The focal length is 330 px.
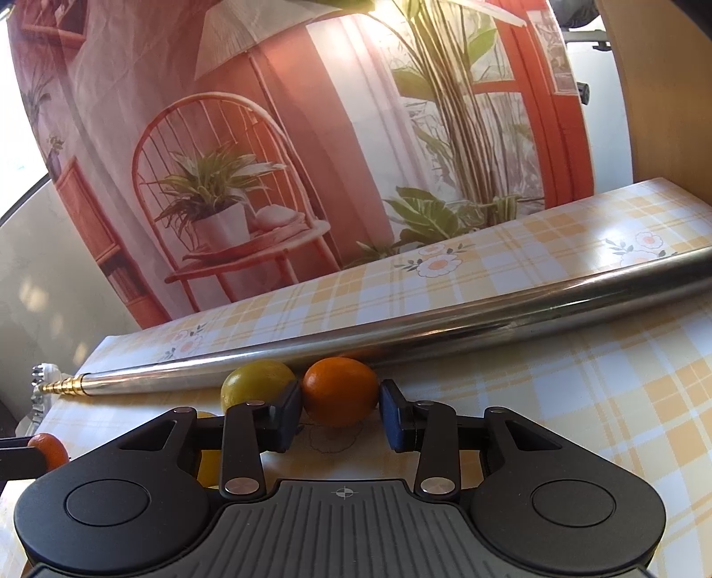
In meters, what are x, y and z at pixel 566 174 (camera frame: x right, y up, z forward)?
(0.367, 0.223, 0.417)

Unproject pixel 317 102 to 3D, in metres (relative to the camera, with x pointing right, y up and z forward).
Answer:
(-0.039, 0.338, 0.461)

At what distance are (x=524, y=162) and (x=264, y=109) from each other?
0.437 metres

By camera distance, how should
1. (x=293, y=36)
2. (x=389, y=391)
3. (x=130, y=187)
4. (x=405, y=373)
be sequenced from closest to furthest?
(x=389, y=391) → (x=405, y=373) → (x=293, y=36) → (x=130, y=187)

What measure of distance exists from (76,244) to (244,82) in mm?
928

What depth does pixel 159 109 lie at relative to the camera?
0.494 metres

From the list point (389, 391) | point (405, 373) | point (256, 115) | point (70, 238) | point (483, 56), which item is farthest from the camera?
point (70, 238)

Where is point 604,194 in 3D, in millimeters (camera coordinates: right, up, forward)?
(281, 124, 255)

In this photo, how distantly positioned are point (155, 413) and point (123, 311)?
3.503 ft

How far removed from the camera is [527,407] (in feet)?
0.438

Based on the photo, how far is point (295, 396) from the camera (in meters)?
0.120

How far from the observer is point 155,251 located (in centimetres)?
72.6

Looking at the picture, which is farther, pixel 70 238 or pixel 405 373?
pixel 70 238

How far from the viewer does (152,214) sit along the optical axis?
25.87 inches

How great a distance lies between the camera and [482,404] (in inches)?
5.82

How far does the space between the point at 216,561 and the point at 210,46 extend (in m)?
0.656

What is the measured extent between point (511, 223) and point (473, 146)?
24.6cm

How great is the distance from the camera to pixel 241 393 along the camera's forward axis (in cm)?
14.8

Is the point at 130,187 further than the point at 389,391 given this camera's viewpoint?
Yes

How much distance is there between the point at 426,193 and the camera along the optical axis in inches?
20.59

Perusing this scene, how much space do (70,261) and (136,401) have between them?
1049mm

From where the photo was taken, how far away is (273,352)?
205 mm

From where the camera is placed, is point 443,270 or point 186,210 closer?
point 443,270
